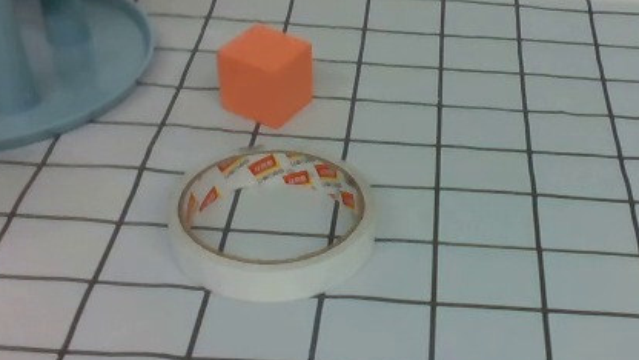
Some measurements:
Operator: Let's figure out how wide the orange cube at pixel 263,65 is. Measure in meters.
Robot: 0.048m.
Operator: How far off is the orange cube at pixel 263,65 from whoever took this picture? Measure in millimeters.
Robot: 482mm.
